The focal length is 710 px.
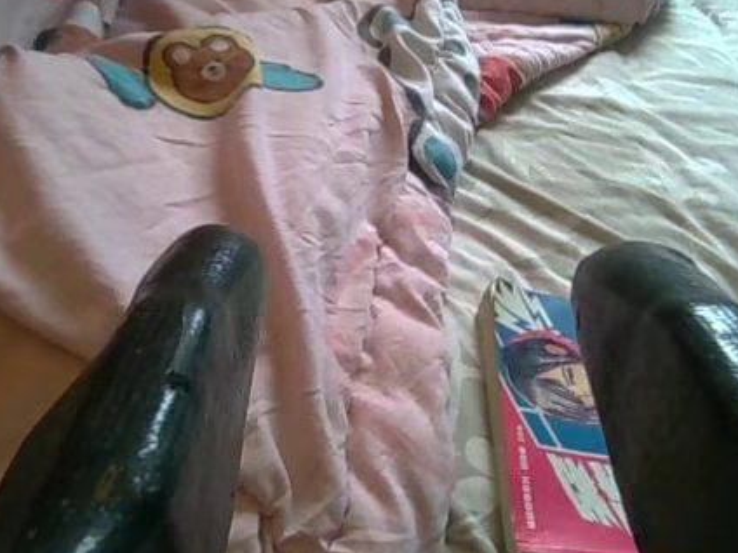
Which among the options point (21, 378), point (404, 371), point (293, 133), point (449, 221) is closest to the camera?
point (21, 378)

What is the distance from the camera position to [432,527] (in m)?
0.286

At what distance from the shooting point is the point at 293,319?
295 mm

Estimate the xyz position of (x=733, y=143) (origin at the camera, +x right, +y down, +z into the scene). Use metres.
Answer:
(0.304, -0.111, 0.576)

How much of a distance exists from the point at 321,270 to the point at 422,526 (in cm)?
12.0

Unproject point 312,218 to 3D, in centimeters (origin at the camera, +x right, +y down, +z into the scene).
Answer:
(-2.8, -2.8, 34.0)

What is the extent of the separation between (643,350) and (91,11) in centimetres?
51.7

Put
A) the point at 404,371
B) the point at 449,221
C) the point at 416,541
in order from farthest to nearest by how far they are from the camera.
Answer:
the point at 449,221, the point at 404,371, the point at 416,541

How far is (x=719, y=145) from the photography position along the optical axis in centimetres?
57.0

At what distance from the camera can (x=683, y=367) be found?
70 mm

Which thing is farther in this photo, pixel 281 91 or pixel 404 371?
pixel 281 91

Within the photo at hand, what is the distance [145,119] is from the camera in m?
0.351

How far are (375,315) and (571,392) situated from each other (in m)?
0.104

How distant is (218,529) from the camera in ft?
0.254

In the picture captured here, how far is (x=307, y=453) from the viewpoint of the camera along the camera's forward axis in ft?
0.893

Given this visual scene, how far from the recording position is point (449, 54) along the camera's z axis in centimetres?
49.3

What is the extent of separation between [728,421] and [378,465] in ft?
0.772

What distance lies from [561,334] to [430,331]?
0.076 metres

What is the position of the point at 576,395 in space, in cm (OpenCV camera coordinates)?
(10.1, 5.8, 34.7)

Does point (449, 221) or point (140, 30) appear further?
point (140, 30)

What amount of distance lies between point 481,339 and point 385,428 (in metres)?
0.091

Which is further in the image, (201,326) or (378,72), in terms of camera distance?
(378,72)

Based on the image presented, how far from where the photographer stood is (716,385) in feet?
0.214
